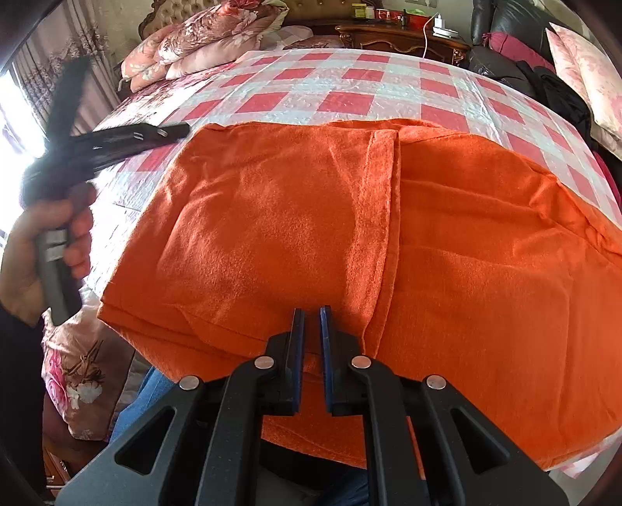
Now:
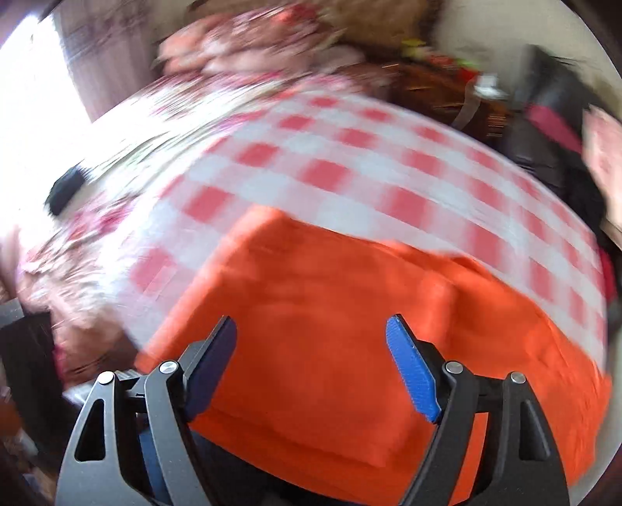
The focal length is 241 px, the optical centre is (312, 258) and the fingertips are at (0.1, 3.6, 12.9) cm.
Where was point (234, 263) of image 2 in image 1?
[171, 178]
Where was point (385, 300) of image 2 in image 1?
[321, 162]
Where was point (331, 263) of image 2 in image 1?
[264, 146]
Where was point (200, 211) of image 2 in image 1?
[152, 163]
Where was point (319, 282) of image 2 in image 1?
[251, 165]
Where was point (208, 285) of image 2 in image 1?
[148, 205]
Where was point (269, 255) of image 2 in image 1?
[204, 160]
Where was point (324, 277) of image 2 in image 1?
[256, 159]
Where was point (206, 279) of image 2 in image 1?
[148, 203]
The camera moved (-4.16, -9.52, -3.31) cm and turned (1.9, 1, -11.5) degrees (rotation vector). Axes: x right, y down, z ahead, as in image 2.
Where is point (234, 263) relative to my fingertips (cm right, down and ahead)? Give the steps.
Same point in image 1: (171, 178)
Lens distortion: too large to triangulate
Depth ≈ 21.8 cm
Right of the camera ≈ -7.3 cm
Down from the camera ≈ 0.4 cm
Offset = (right, down, depth) - fingertips = (-7.3, 0.4, 21.8) - (0.1, 3.6, 12.9) = (-7.4, -3.2, 8.9) cm
Is that point where the fingertips would close? no
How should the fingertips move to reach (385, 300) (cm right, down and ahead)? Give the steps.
Same point in image 1: (321, 162)
Lens distortion: small
Without the rotation = (321, 162) rotated by (-1.9, -1, 11.5) degrees = (335, 174)
Shift in y = 174 - 300 = -126 px
Pixels from centre = 174 - 258 = -84 px
Depth = (focal length × move down - pixels from centre × move ahead) / shift = (241 × (-9.52) - (-84) × (-3.31)) / (-126) = (-2294.32 - 278.04) / (-126) = -2572.36 / (-126) = 20.4 cm
Right of the camera ≈ 6.4 cm
Down from the camera ≈ 3.7 cm
Offset = (right, down, depth) - fingertips = (6.4, 3.7, 20.4) - (0.1, 3.6, 12.9) = (6.3, 0.1, 7.5) cm
Is that point where the fingertips would close? no
